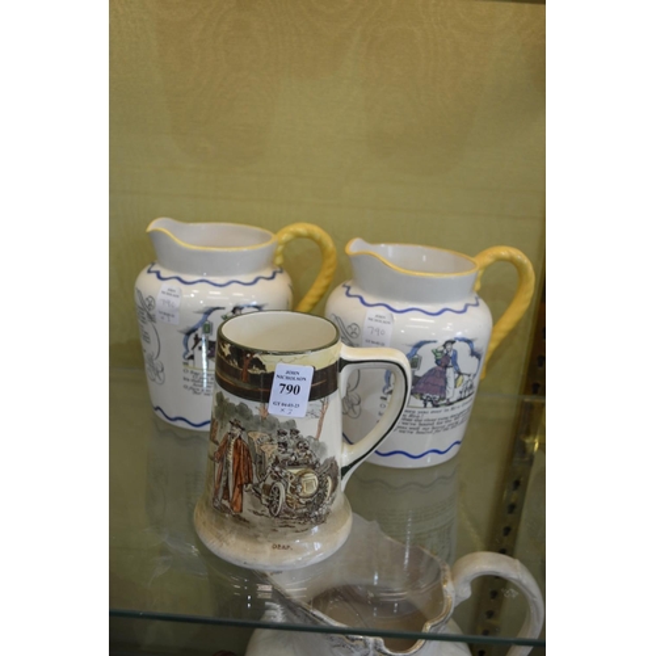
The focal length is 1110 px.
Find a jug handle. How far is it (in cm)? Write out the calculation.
Location: (518, 293)
Endpoints: (484, 377), (511, 247)
Apparent span = sqrt((511 - 484)^2 + (377 - 247)^2) = 133 px
Actual span: about 11.0 cm
Distance from the camera = focal length * actual span / apparent span = 1110 * 11.0 / 133 = 91.8 cm
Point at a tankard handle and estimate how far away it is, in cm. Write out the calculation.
Location: (391, 408)
Endpoints: (344, 488), (383, 348)
Apparent span = sqrt((383 - 344)^2 + (488 - 348)^2) = 145 px
Actual span: about 10.3 cm
Distance from the camera = focal length * actual span / apparent span = 1110 * 10.3 / 145 = 78.8 cm
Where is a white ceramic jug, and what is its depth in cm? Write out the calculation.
Location: (428, 339)
Endpoints: (404, 465), (436, 249)
Apparent span = sqrt((436 - 404)^2 + (465 - 249)^2) = 218 px
Actual span: about 16.9 cm
Distance from the camera = focal length * actual span / apparent span = 1110 * 16.9 / 218 = 86.1 cm
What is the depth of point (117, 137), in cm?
97.0
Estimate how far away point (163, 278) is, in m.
0.89
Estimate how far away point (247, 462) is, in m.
0.74
